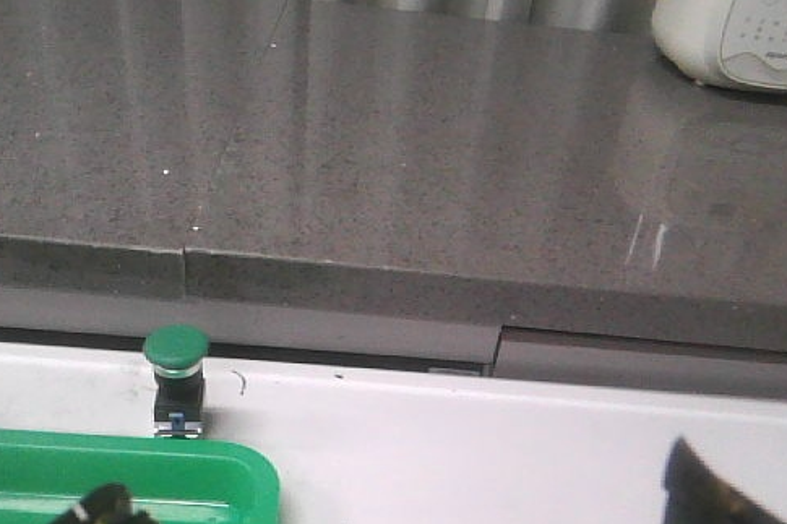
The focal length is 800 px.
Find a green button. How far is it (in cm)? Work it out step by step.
Pixel: (174, 347)
Edges: (143, 347), (206, 347)
Apparent span = 206 - 143 = 63 px
Real span ≈ 3.7 cm
Distance = focal length · real span / apparent span = 800 · 3.7 / 63 = 47.0 cm
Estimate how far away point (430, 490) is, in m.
0.51
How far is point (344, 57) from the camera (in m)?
0.86
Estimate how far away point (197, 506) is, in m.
0.48
